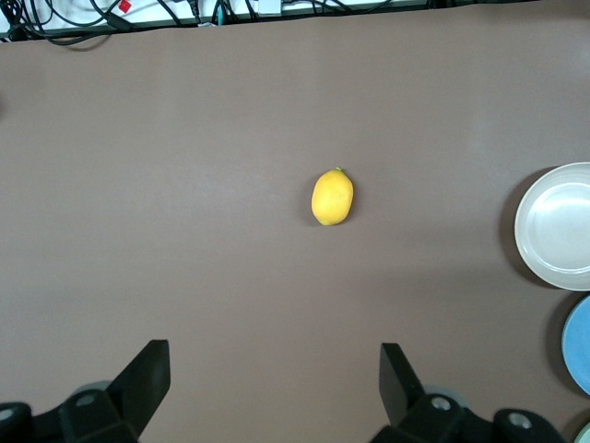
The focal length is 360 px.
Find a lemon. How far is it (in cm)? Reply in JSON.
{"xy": [333, 191], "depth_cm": 54.1}
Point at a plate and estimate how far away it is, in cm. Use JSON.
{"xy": [551, 223], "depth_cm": 55.8}
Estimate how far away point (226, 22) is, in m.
0.622
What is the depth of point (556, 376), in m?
0.578
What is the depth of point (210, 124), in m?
0.609
